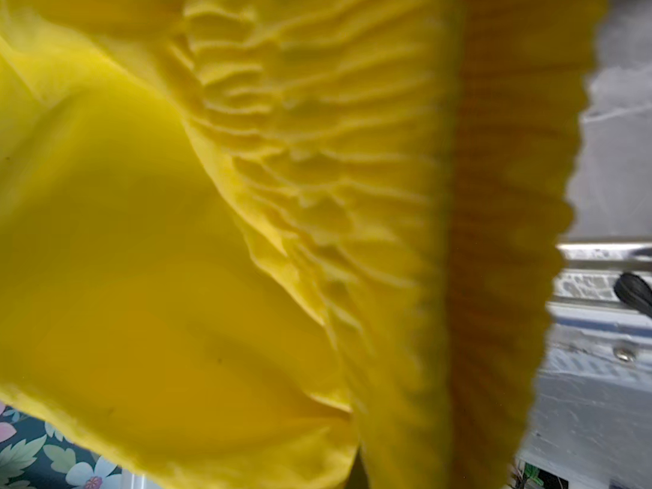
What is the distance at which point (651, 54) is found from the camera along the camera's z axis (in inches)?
2.97

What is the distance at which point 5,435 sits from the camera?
749 millimetres

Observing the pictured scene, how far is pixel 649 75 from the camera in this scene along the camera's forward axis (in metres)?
0.079

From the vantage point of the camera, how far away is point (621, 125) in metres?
0.094

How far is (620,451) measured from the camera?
33.5 centimetres

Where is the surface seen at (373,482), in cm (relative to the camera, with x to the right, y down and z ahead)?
(0.8, 3.5, 6.8)

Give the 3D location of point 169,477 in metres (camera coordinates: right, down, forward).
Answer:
(-0.042, 0.060, 0.131)

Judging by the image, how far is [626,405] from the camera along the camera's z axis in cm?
24.1

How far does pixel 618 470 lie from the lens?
0.392m

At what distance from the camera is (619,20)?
0.074 meters

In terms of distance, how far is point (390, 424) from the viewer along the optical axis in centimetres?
6.4

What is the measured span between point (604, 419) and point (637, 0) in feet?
1.026

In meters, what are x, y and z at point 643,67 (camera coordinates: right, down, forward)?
(0.074, -0.039, 0.079)

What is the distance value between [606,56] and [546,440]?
1.569 ft
